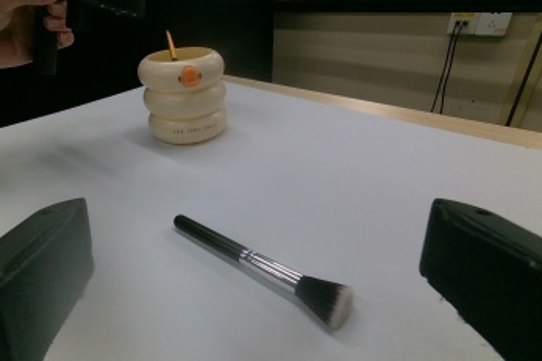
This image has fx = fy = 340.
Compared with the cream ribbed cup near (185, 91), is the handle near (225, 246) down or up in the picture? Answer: down
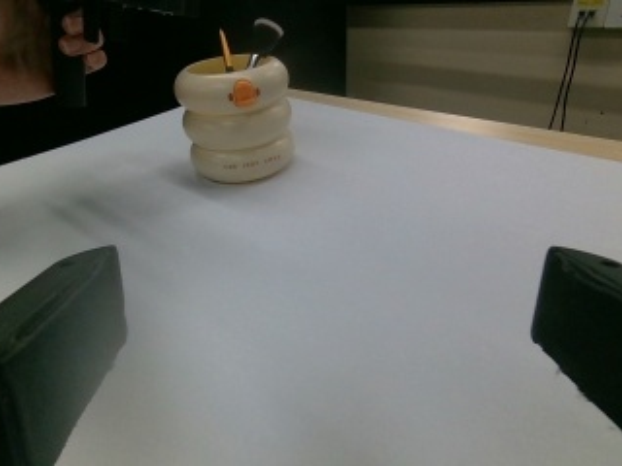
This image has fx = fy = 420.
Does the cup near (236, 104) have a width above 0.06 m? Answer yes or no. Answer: yes
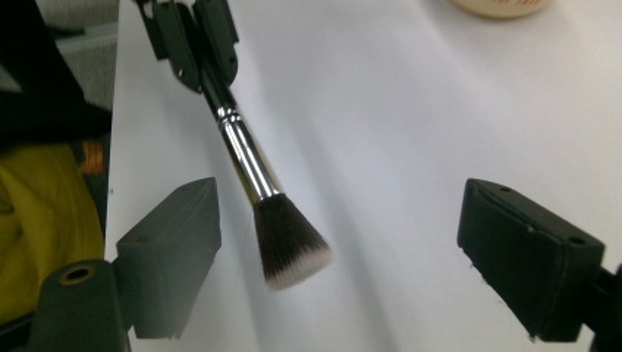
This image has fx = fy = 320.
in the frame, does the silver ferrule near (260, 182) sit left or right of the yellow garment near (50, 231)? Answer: right
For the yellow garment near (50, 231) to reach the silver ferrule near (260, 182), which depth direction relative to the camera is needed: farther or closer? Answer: closer
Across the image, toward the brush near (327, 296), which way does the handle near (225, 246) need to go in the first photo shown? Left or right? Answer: right
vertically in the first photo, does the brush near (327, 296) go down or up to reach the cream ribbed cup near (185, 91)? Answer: up
